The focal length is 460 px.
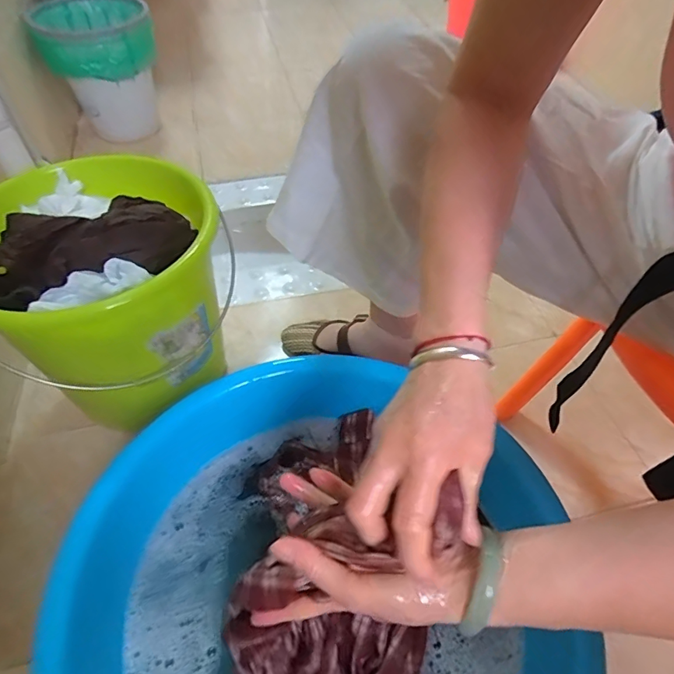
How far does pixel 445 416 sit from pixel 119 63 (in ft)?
3.79

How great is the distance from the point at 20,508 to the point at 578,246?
0.77 metres

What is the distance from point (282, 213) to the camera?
582mm

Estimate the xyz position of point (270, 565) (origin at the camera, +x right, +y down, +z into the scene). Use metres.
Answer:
(-0.050, 0.169, 0.343)

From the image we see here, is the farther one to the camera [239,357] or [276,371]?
[239,357]

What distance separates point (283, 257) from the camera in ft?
3.29

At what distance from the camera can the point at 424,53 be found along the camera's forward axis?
1.363 feet

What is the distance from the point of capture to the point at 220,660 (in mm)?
470

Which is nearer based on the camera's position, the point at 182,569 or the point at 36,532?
the point at 182,569

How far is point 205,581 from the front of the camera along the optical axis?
0.51m

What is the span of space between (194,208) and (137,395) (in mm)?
276

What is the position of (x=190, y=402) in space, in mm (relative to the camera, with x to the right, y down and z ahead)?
(-172, 76, 542)

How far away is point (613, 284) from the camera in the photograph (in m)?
0.42

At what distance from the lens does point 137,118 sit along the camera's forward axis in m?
1.27

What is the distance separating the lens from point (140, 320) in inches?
20.11

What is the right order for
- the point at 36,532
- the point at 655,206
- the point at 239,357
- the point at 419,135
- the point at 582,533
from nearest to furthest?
the point at 582,533 → the point at 655,206 → the point at 419,135 → the point at 36,532 → the point at 239,357

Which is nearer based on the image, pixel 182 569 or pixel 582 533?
pixel 582 533

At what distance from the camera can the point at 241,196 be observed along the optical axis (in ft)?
3.63

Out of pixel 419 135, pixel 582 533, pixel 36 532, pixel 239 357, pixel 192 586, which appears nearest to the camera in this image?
pixel 582 533

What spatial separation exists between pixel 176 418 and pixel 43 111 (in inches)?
40.25

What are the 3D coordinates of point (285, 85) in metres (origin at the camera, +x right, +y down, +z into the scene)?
(-0.175, -0.851, 1.572)

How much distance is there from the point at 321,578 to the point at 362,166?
0.38 m

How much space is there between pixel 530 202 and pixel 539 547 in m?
0.29
